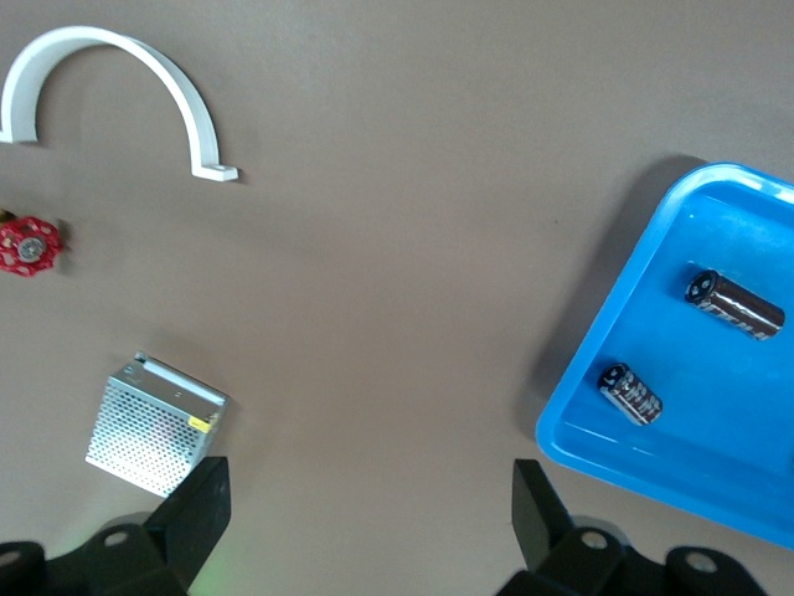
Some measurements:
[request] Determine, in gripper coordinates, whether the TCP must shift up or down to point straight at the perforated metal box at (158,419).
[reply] Move down.
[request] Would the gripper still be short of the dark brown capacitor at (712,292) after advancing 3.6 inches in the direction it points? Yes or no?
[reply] yes
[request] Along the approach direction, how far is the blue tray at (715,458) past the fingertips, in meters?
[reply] Approximately 0.252 meters.
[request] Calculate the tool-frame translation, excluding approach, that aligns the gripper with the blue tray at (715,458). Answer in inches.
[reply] The in-plane displacement from the gripper axis to the blue tray at (715,458) amounts to 11.4 inches right and 3.9 inches down.
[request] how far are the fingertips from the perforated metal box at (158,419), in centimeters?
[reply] The gap is 34.4 centimeters.
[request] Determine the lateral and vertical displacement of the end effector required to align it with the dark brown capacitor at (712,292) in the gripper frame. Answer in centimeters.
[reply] It's 23.5 centimeters right and 5.4 centimeters up in the gripper's frame.
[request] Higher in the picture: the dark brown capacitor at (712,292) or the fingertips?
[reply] The dark brown capacitor at (712,292) is higher in the picture.
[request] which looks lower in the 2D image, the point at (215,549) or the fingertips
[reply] In the 2D image, the point at (215,549) appears lower than the fingertips.
